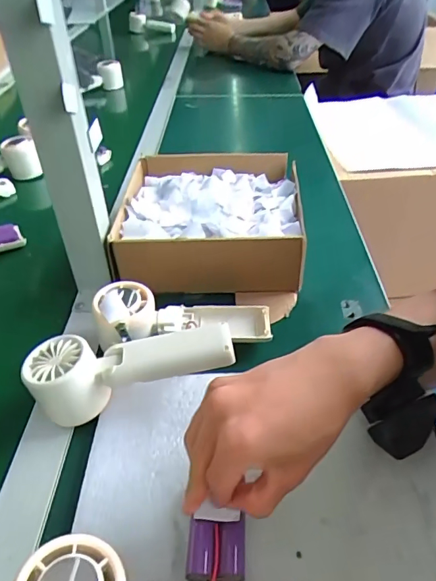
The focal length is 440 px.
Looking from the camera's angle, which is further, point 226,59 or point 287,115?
point 226,59

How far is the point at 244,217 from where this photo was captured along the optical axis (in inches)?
19.41

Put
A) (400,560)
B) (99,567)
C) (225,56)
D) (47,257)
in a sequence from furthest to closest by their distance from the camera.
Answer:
1. (225,56)
2. (47,257)
3. (400,560)
4. (99,567)

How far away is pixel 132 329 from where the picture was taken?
1.281 ft

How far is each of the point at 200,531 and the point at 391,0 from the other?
134.5 cm

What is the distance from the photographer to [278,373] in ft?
0.887

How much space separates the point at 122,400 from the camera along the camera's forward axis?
1.222ft

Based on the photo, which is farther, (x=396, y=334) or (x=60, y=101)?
(x=60, y=101)

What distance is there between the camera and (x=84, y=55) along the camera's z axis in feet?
1.278

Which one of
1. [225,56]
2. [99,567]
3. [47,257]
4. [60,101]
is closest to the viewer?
[99,567]

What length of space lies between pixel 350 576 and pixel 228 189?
0.404 meters

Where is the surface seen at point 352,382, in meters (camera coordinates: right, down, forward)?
(0.081, 0.055, 0.268)

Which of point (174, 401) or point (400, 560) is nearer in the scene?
point (400, 560)

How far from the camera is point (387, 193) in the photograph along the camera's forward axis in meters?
0.900

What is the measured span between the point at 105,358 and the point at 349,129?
3.517 feet

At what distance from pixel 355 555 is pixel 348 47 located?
4.088 feet

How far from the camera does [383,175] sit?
0.878m

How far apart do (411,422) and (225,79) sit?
1.207 metres

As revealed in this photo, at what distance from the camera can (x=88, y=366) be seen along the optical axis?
35.0 centimetres

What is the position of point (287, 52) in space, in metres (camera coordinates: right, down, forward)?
(0.184, -0.631, 1.178)

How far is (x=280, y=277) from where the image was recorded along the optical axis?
18.60 inches

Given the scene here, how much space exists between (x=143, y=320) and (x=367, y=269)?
27.1 centimetres

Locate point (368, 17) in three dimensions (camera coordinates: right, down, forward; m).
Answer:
(0.394, -0.715, 1.165)
